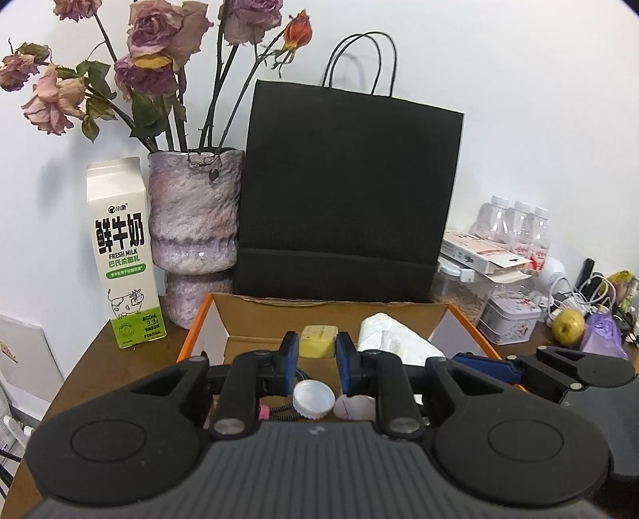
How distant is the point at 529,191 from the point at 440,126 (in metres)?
0.310

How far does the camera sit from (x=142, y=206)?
283 millimetres

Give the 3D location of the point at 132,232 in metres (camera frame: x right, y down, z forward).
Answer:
(-0.206, -0.037, 0.285)

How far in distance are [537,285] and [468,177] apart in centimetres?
27.6

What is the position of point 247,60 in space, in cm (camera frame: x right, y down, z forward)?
(-10.0, -29.3, 34.5)

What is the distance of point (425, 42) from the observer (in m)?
0.345

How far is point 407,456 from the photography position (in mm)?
49

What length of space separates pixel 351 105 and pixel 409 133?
7.3 cm

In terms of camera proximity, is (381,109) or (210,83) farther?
(210,83)

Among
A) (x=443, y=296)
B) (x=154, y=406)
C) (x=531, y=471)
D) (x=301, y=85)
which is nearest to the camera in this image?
(x=531, y=471)

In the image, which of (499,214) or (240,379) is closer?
(240,379)

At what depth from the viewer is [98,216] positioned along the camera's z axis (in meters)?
0.252

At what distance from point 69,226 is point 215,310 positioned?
1.200 feet

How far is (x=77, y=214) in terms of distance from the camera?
0.402 m

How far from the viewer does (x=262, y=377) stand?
3.62 inches

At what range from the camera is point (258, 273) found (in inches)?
13.99

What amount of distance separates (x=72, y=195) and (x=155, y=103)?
0.975ft

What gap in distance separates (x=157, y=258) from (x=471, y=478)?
1.198ft

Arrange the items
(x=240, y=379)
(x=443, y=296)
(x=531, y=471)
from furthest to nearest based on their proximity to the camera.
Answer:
(x=443, y=296) → (x=240, y=379) → (x=531, y=471)

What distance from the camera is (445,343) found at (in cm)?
37.0

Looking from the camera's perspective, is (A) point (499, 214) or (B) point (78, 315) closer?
(A) point (499, 214)

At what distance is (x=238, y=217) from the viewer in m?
0.349

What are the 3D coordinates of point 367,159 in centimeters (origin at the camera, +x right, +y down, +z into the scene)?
(5.5, -12.0, 31.6)
